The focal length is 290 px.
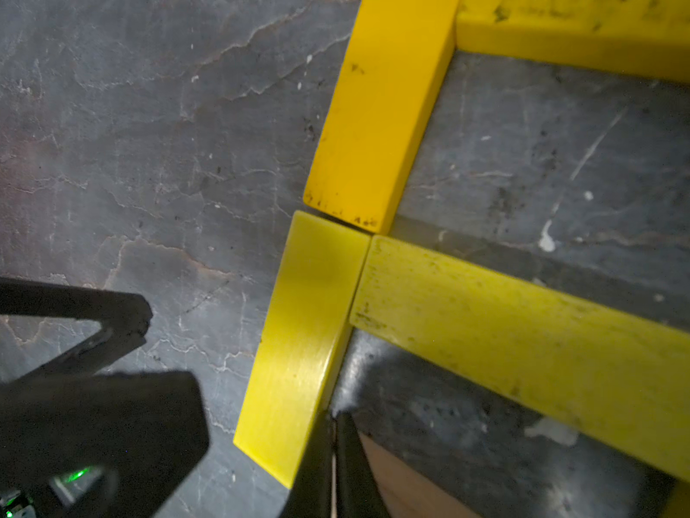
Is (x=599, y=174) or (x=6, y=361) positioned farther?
(x=6, y=361)

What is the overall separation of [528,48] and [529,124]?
18 millimetres

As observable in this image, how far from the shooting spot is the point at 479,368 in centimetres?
7.8

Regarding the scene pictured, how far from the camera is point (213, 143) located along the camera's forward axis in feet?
0.426

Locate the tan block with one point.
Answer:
(409, 488)

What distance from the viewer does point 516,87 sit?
8.4 centimetres

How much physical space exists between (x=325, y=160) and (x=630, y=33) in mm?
75

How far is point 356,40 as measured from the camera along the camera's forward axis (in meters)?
0.087

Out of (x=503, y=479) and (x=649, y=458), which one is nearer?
(x=649, y=458)

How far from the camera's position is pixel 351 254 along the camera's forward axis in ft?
0.296

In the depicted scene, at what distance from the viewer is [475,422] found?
0.299 ft

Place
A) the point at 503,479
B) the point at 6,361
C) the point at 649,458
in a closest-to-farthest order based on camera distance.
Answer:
the point at 649,458 < the point at 503,479 < the point at 6,361

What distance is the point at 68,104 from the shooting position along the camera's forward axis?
0.572 ft

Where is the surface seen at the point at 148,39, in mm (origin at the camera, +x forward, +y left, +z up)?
(145, 100, 104)

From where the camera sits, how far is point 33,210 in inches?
7.66

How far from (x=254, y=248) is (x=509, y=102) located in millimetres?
101

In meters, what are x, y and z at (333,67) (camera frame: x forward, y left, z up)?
(0.106, 0.004, 0.066)

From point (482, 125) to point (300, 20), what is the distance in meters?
0.079
